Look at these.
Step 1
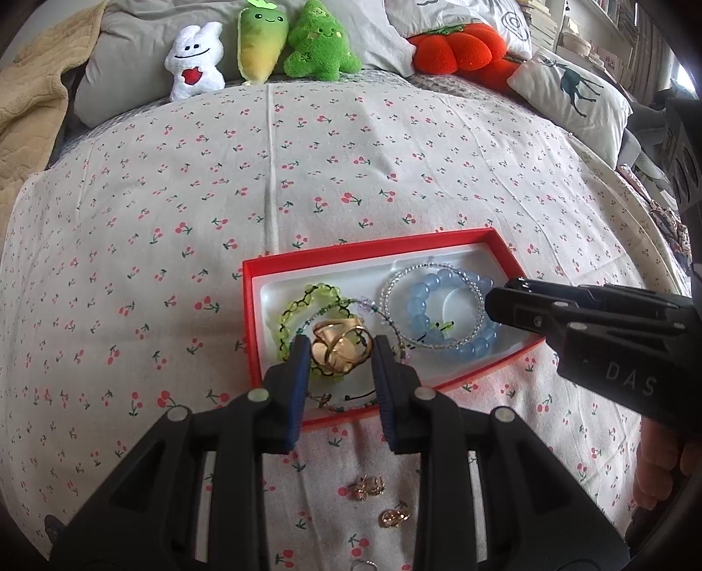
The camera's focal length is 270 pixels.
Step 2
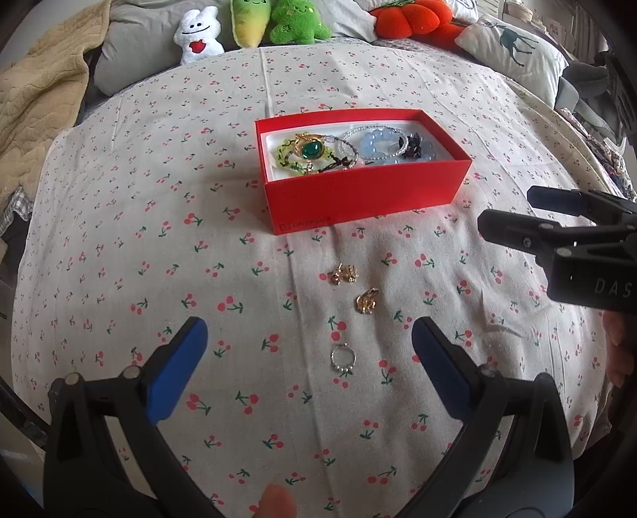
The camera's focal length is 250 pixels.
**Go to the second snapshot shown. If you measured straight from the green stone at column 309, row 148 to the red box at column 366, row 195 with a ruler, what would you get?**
5.9 cm

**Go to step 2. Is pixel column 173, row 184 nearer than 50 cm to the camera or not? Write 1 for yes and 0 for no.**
1

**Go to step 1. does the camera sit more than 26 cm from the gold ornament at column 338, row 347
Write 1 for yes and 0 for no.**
0

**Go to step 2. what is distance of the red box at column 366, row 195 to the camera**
18.1 cm

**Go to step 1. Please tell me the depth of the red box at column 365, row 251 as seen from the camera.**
16.2 cm

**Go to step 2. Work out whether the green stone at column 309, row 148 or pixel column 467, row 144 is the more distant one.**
pixel column 467, row 144

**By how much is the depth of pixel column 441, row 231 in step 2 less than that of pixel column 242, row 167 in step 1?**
8.0 cm

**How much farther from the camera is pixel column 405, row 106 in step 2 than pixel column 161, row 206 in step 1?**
7.3 cm

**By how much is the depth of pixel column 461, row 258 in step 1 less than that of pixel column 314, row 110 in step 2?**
10.2 cm

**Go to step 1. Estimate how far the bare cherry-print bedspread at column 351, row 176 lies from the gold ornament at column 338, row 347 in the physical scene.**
19.8 cm

